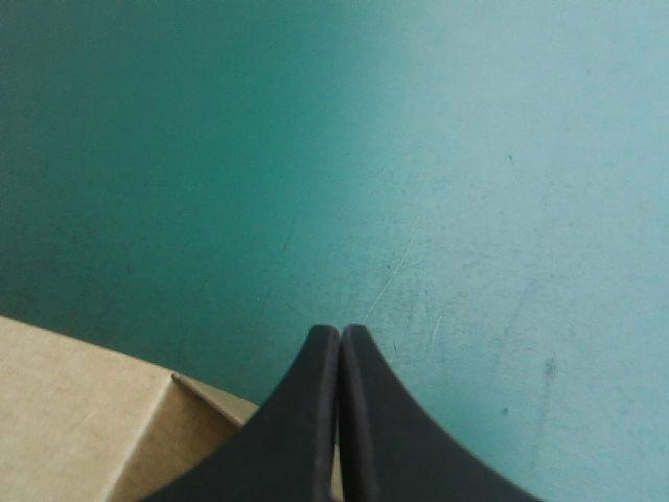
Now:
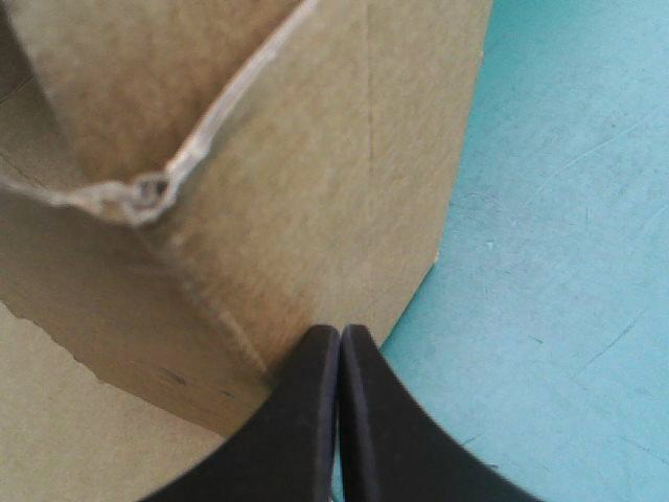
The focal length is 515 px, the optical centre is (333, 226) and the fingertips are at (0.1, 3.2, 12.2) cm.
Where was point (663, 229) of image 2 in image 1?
[443, 337]
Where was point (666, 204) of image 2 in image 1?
[440, 316]
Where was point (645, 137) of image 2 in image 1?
[411, 267]
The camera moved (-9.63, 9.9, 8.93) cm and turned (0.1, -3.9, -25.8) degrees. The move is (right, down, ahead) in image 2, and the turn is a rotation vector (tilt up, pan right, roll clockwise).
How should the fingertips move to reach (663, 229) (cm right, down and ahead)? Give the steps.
In image 1: (443, 337)
Lens distortion: small
Corrected for the turn = (443, 337) rotated by (-0.1, 3.9, 25.8) degrees = (418, 385)
Parallax in x = 418 - 663 = -245 px
Pixels from centre = 418 - 333 = 85 px
Depth = (focal length × move right - pixels from centre × move ahead) / parallax = (515 × (-9.63) - 85 × 8.93) / (-245) = (-4959.45 - 759.05) / (-245) = -5718.5 / (-245) = 23.3 cm
Right of the camera ≈ 14.7 cm
Down from the camera ≈ 0.1 cm
From the fingertips = (right, down, depth) - fingertips = (14.7, 0.1, 23.3) - (0.1, 3.2, 12.2) = (14.6, -3.1, 11.1) cm
Between the fingers? no
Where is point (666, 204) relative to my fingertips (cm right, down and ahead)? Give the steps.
In image 1: (440, 316)
Lens distortion: small
Corrected for the turn = (440, 316) rotated by (-0.1, 3.9, 25.8) degrees = (425, 364)
Parallax in x = 425 - 666 = -241 px
Pixels from centre = 425 - 333 = 92 px
Depth = (focal length × move right - pixels from centre × move ahead) / parallax = (515 × (-9.63) - 92 × 8.93) / (-241) = (-4959.45 - 821.56) / (-241) = -5781.01 / (-241) = 24.0 cm
Right of the camera ≈ 15.3 cm
Down from the camera ≈ -1.0 cm
From the fingertips = (right, down, depth) - fingertips = (15.3, -1.0, 24.0) - (0.1, 3.2, 12.2) = (15.2, -4.2, 11.8) cm
Between the fingers? no
